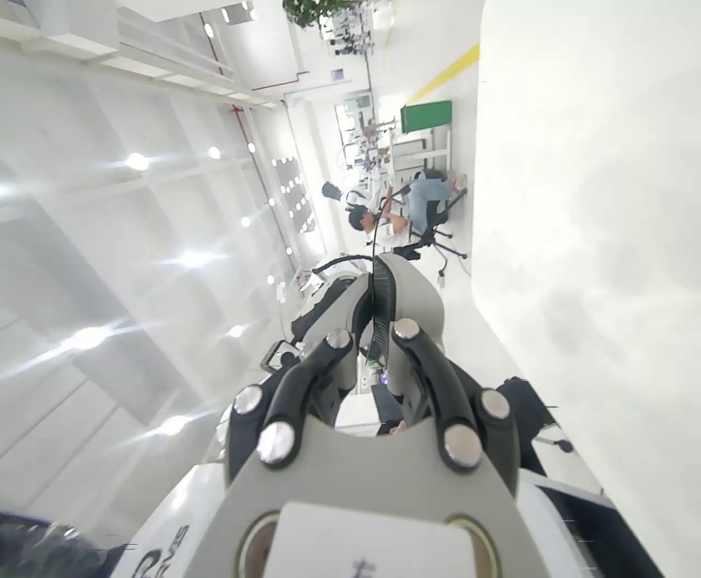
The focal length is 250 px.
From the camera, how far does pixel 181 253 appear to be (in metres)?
3.904

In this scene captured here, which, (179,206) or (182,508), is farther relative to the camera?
(179,206)

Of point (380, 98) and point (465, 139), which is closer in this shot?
point (465, 139)

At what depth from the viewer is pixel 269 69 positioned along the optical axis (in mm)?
5496

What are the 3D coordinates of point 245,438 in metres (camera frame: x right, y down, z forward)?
(-0.033, 0.044, 0.064)

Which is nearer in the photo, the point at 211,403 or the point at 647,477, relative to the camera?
the point at 647,477

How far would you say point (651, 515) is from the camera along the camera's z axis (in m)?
0.221

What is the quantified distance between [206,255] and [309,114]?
4180 mm

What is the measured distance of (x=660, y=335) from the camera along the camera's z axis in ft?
0.655

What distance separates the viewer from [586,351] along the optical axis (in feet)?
0.917

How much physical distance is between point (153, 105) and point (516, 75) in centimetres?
559.4

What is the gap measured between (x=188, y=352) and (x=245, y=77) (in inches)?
233.38

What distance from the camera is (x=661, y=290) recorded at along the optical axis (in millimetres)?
195

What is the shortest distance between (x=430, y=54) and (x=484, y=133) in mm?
3339

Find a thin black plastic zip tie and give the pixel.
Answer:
(373, 246)

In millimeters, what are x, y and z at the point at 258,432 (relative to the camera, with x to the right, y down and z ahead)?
(-30, 43, 65)

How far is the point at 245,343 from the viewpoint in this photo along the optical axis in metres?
4.902

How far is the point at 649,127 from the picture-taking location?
187mm
